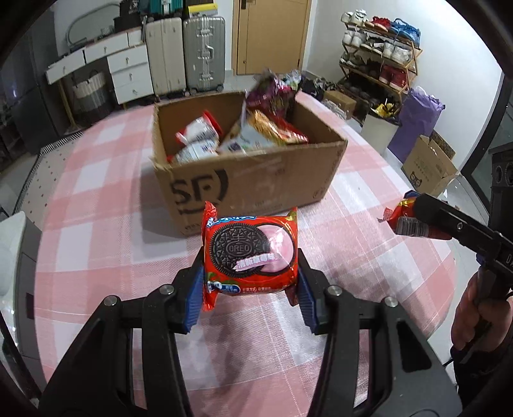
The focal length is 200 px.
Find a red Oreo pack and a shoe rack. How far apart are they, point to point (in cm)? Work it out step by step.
Red Oreo pack: pixel (252, 253), depth ≈ 9.7 cm
Shoe rack: pixel (381, 74), depth ≈ 116.2 cm
Gap in the image plane ≈ 160.4 cm
Depth gap = 116.2 − 9.7 = 106.5 cm
Straight-line distance = √(gap in the image plane² + depth gap²) = √(160.4² + 106.5²) = 192.5 cm
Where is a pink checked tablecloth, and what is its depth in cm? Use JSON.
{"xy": [96, 225], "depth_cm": 25.1}
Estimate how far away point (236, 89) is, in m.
1.851
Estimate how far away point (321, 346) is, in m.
0.174
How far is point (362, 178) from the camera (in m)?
0.354
